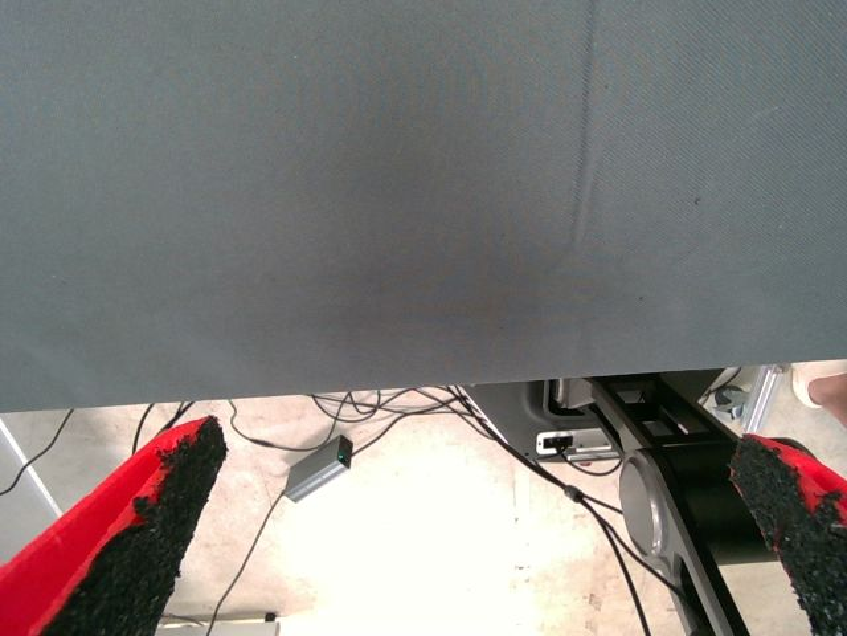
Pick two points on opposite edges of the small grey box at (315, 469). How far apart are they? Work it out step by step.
Actual size ≈ 23.0 cm
Opposite edges: (286, 490), (353, 445)
Apparent size = sqrt((353 - 286)^2 + (490 - 445)^2) = 81 px
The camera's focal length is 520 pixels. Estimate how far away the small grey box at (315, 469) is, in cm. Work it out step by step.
Depth = focal length * actual size / apparent size = 520 * 23.0 / 81 = 147.7 cm
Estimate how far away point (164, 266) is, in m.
0.211
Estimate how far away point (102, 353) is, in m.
0.232
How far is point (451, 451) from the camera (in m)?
1.452
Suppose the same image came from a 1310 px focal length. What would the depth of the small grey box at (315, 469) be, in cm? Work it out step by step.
Depth = focal length * actual size / apparent size = 1310 * 23.0 / 81 = 372.0 cm
